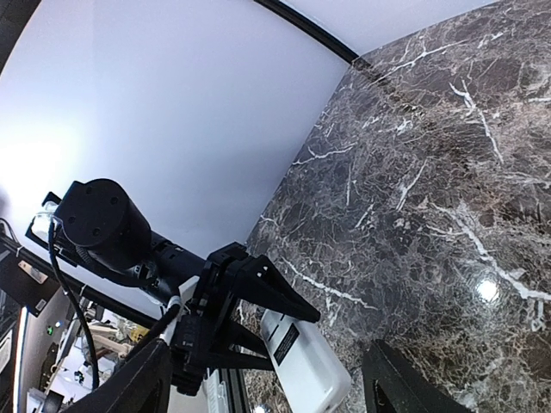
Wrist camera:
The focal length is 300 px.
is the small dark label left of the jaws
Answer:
no
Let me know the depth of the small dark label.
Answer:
about 22.7 cm
